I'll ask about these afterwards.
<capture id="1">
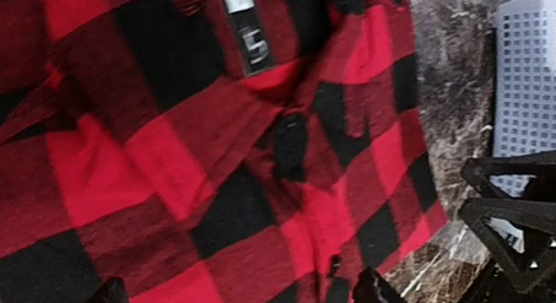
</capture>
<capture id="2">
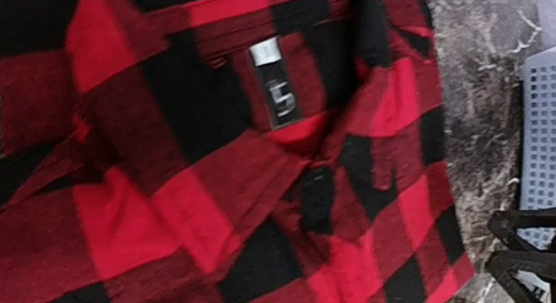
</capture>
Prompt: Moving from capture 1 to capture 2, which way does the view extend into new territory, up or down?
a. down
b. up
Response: b

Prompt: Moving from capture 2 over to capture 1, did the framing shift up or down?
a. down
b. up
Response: a

